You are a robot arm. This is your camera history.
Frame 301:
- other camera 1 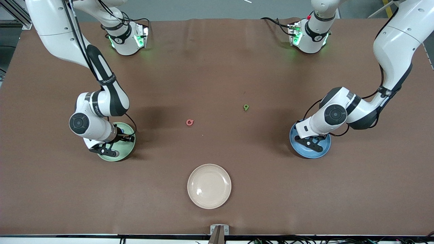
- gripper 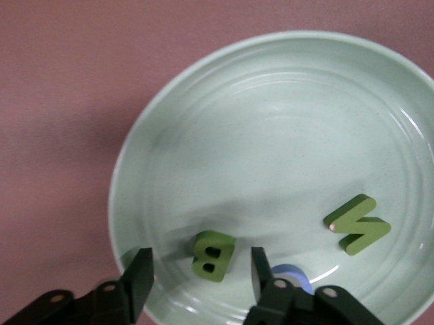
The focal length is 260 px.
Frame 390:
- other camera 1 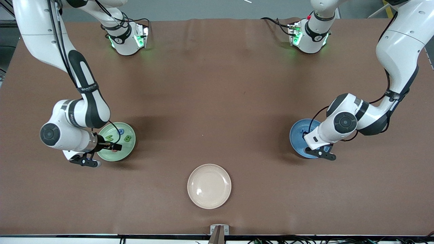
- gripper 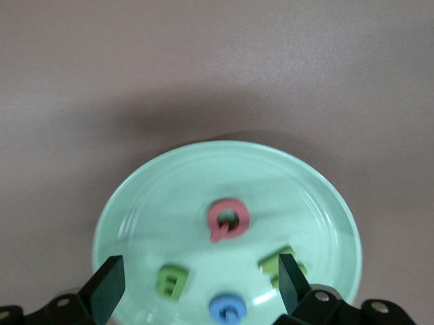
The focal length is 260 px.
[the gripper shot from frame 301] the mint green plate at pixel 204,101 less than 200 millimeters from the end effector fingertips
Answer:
yes
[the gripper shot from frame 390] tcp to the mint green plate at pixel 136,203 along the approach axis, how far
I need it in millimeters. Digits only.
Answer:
42
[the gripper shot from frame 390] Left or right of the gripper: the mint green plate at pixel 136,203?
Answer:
left
